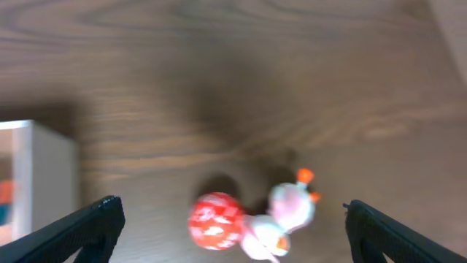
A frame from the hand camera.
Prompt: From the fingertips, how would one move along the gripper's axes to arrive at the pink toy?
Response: Right by 6.0 centimeters / down by 14.6 centimeters / forward by 14.6 centimeters.

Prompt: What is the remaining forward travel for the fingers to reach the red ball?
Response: Approximately 12.0 centimeters.

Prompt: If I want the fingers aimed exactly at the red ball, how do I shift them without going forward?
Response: Left by 1.7 centimeters / down by 12.4 centimeters.

